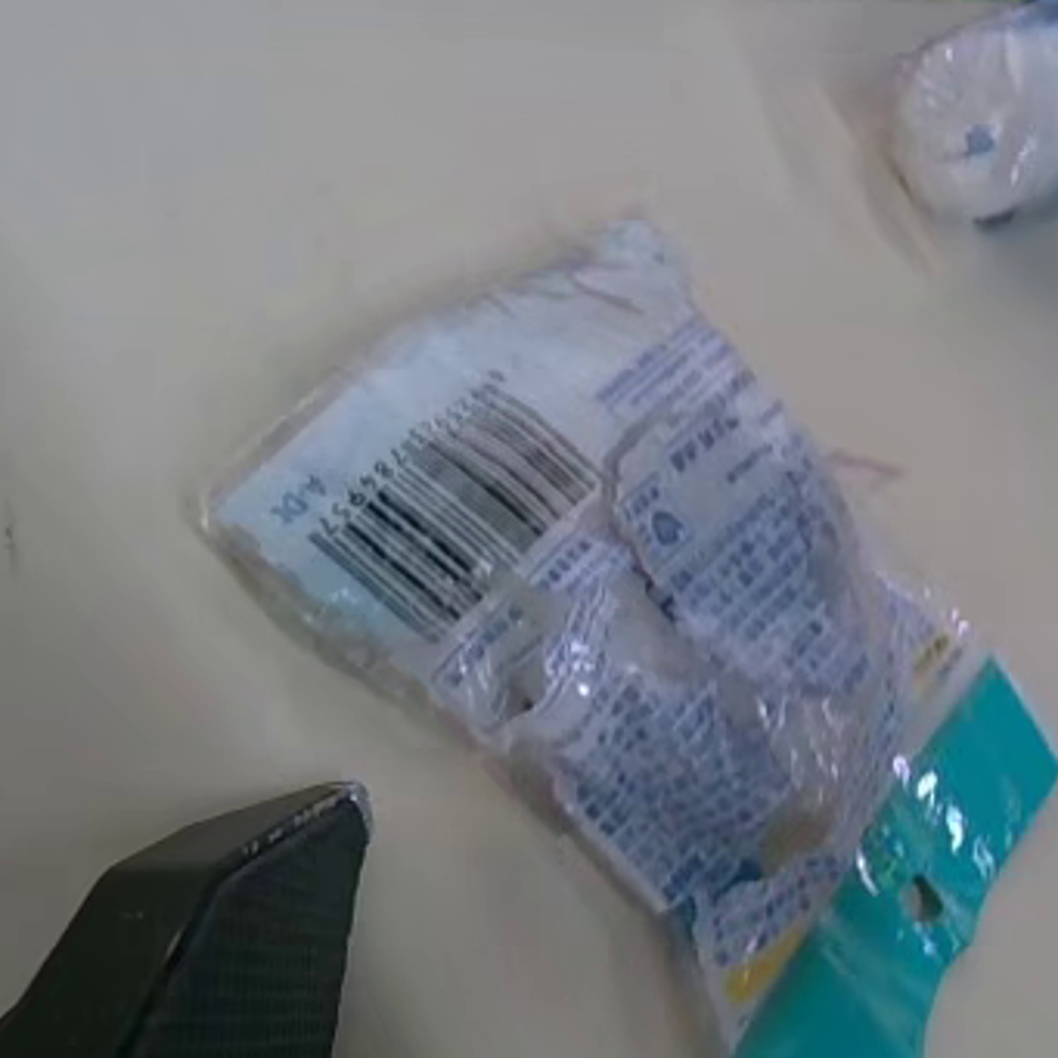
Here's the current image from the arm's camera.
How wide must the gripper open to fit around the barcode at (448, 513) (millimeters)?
roughly 15 mm
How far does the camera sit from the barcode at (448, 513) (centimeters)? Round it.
roughly 11 cm
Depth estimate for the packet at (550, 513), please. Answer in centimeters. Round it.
roughly 12 cm
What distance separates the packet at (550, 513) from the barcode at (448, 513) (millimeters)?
roughly 11 mm
